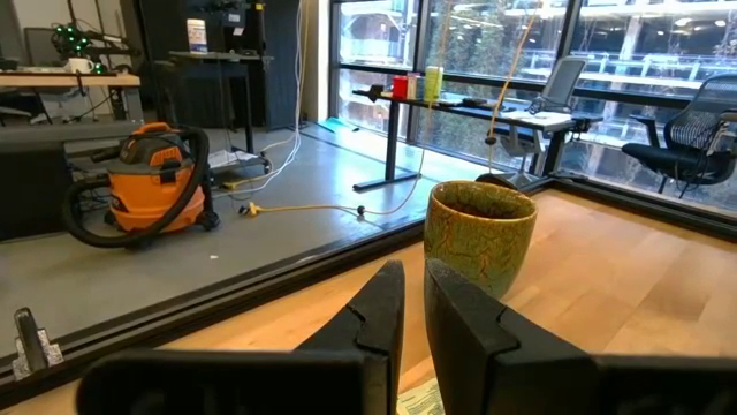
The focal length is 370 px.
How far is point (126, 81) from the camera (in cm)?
252.7
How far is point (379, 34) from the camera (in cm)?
457.9
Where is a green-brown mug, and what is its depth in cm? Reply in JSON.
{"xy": [475, 203], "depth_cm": 39.2}
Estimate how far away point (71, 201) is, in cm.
209.3
